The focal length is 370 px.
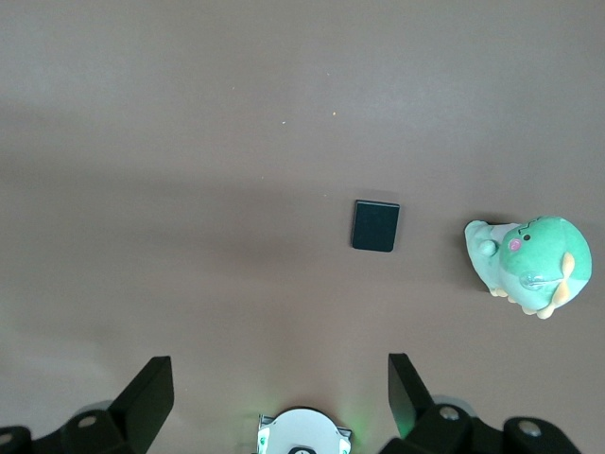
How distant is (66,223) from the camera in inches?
26.60

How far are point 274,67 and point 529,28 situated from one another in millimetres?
386

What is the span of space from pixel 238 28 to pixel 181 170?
24.8 cm

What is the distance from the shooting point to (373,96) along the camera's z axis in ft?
1.896

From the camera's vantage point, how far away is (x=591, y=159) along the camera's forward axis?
0.573 meters

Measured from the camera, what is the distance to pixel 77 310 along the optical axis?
72.1cm

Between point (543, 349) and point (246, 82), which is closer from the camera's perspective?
point (246, 82)

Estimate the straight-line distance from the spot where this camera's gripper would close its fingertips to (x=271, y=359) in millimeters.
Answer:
582

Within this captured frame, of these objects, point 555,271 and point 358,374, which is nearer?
point 555,271

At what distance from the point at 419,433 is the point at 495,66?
0.605 metres

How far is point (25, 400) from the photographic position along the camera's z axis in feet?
2.585

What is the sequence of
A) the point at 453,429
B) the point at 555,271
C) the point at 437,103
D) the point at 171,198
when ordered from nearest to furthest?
the point at 453,429 < the point at 555,271 < the point at 437,103 < the point at 171,198

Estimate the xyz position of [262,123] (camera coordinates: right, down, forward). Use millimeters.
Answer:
(-70, -173, 603)

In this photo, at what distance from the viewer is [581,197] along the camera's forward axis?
588mm

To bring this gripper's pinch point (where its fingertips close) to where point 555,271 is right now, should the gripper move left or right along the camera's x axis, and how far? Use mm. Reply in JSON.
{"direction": "right", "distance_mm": 317}

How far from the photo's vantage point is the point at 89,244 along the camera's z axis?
2.238 ft

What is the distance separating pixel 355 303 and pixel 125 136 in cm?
50.0

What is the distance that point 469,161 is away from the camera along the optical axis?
590 mm

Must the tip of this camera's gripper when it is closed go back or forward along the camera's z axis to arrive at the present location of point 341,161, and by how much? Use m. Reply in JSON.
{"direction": "forward", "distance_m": 0.443}

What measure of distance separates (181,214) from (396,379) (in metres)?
0.581

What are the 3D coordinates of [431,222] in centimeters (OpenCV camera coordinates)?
(21.5, -1.0, 61.9)

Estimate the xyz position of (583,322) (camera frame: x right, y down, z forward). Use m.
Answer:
(0.492, 0.165, 0.639)

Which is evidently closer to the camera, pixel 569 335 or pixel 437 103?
pixel 437 103

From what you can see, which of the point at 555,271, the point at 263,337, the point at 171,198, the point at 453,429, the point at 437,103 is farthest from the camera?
the point at 263,337

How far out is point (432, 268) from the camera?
63.8cm

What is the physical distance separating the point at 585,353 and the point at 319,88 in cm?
66.2

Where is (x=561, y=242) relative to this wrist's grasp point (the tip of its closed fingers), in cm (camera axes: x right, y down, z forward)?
(32.7, -4.2, 28.1)
